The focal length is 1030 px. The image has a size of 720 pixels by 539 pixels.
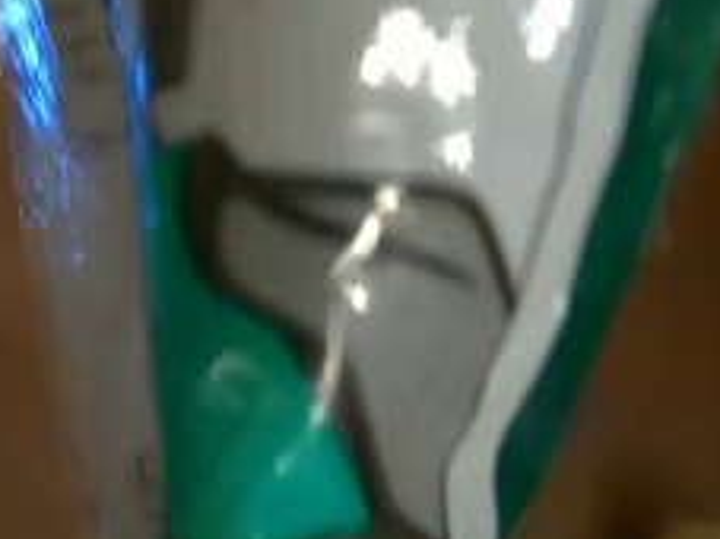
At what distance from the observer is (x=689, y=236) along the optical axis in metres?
0.546

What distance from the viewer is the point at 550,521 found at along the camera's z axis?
0.478 m

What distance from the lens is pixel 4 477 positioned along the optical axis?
1.560 ft

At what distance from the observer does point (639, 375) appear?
1.676ft
